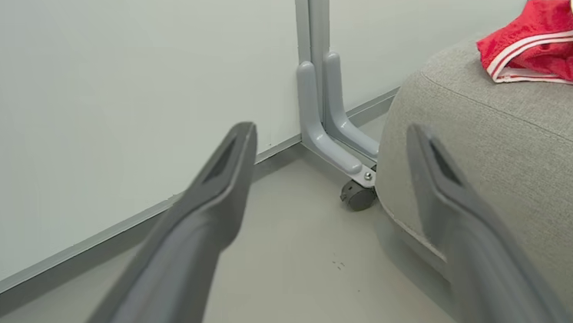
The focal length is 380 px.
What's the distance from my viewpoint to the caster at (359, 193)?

Roughly 693 mm.

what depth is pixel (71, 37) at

Roughly 465 mm.

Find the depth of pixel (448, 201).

Roughly 79 mm.

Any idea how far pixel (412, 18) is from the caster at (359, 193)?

Roughly 448 mm.

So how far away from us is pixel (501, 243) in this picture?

Roughly 69 mm.

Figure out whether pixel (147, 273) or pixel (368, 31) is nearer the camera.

Pixel (147, 273).

